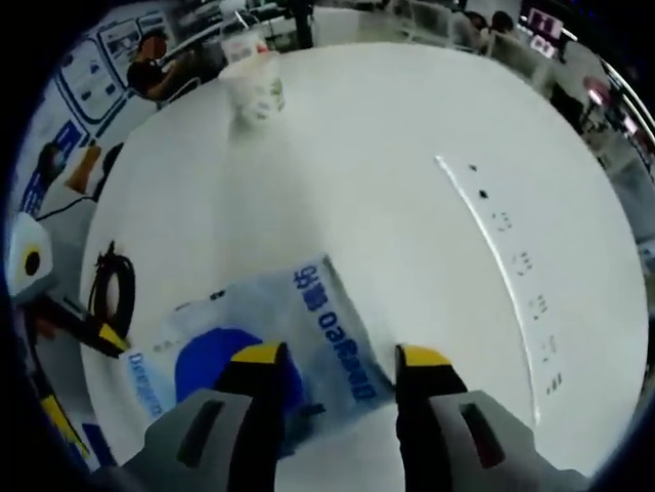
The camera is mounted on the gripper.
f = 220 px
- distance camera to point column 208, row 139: 22.1 centimeters
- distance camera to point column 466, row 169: 17.6 centimeters
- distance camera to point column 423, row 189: 16.9 centimeters
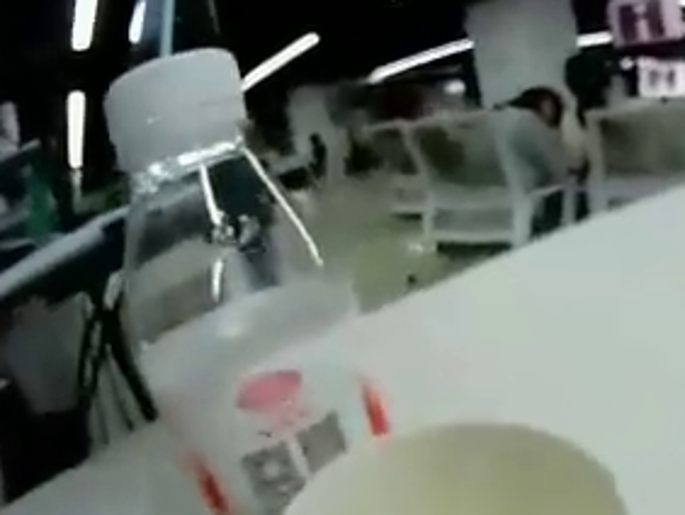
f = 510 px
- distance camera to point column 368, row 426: 11.6 centimeters
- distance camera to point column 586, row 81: 167.6 centimeters
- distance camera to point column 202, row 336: 10.1 centimeters
